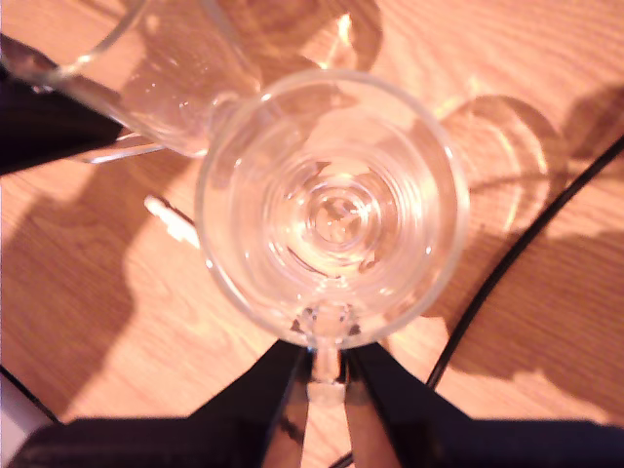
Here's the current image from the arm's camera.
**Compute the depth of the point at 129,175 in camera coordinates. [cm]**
27 centimeters

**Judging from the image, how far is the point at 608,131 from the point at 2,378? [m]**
0.38 meters

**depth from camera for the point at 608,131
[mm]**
181 millimeters

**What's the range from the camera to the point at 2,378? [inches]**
12 inches

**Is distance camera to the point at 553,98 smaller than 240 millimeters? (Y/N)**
Y

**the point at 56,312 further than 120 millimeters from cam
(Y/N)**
Y

